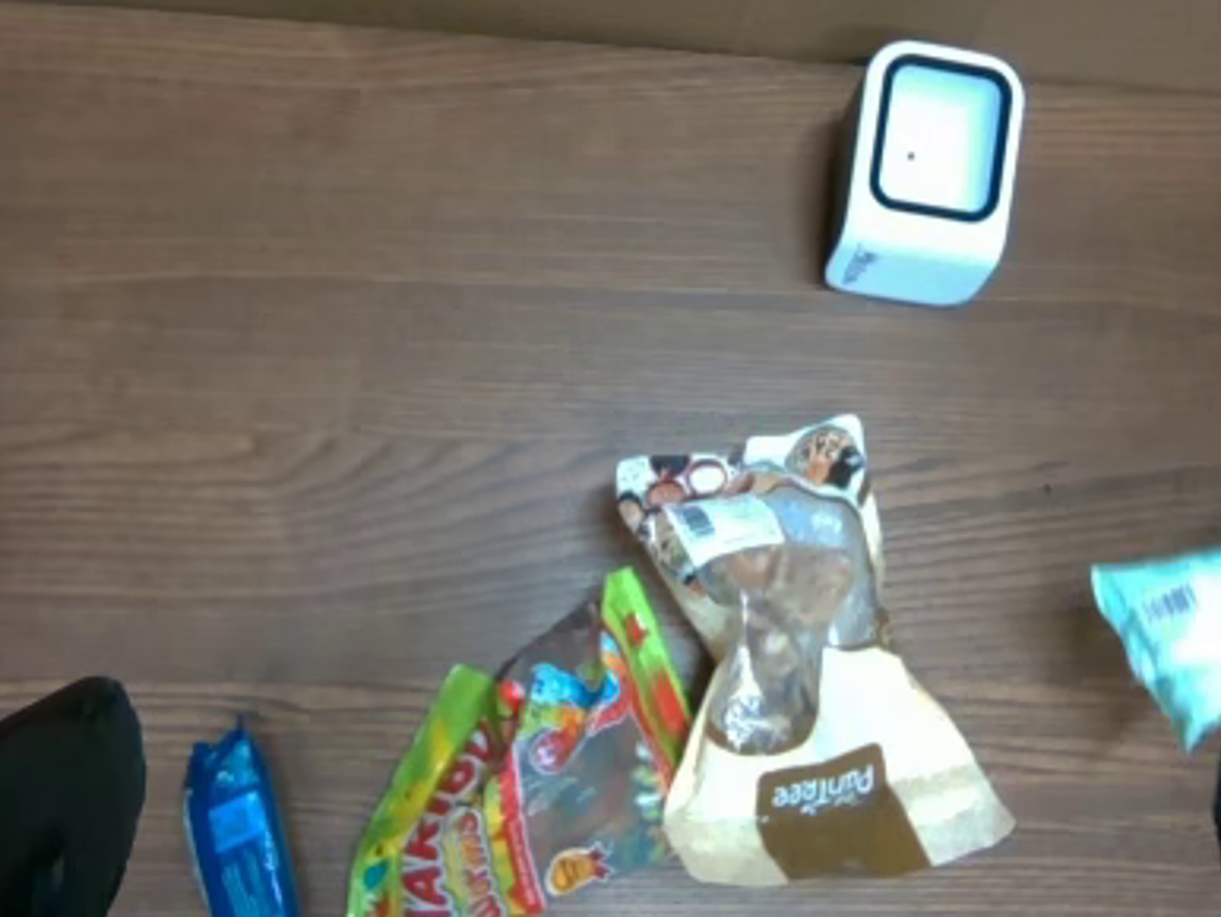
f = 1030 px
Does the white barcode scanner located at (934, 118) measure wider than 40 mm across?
Yes.

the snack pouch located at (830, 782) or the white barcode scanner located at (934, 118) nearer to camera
The snack pouch.

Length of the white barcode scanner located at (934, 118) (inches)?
5.5 in.

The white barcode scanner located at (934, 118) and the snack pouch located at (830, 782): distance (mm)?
342 mm.

